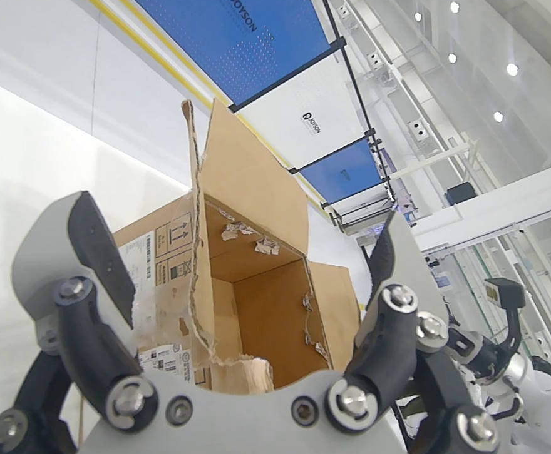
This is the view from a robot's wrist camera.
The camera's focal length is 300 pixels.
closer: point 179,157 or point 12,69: Point 12,69
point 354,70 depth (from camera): 2.5 m
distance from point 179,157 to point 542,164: 6.8 m
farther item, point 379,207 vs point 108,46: Point 379,207
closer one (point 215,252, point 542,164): Point 215,252
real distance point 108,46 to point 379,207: 5.0 m
